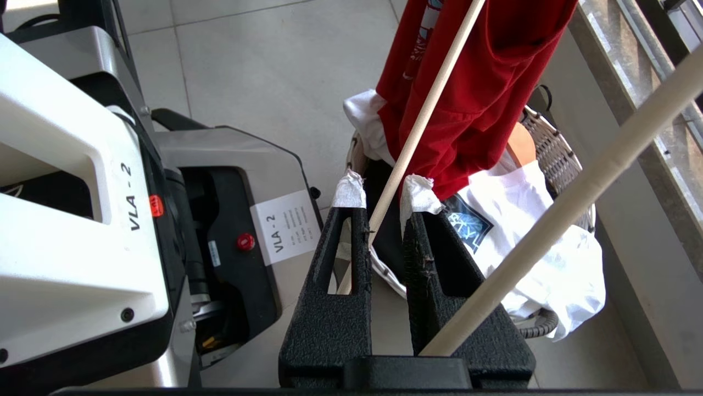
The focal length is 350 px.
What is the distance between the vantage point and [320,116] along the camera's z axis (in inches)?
36.73

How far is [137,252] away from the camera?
281 mm

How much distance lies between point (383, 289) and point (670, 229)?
555mm

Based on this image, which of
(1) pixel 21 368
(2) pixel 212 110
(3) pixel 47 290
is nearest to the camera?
(3) pixel 47 290

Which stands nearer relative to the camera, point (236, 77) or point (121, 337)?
point (121, 337)

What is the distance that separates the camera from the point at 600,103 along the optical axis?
2.361ft

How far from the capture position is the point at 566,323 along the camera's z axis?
461 mm

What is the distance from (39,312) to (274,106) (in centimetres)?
77.0

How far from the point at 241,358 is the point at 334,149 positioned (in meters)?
0.541

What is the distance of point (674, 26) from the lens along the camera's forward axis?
631 mm

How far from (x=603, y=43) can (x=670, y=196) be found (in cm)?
31.5

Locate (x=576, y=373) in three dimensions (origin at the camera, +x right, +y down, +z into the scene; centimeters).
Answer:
(50.2, 39.3, 79.3)

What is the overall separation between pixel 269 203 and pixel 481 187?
338mm

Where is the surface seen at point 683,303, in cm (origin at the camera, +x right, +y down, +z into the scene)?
(62.1, 19.7, 66.4)

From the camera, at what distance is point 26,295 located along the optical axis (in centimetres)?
19.7

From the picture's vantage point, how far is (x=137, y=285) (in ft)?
0.881

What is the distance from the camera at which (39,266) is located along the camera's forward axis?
0.186m

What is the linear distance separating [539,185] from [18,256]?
1.845 feet

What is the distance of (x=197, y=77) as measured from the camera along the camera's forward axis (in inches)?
37.36

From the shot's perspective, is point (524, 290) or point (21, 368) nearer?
point (21, 368)

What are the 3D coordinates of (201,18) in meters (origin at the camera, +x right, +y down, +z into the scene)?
(-0.432, -0.509, 1.002)

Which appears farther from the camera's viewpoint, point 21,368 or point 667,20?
point 667,20

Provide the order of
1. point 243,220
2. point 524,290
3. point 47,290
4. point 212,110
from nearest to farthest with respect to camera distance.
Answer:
point 47,290 < point 524,290 < point 243,220 < point 212,110
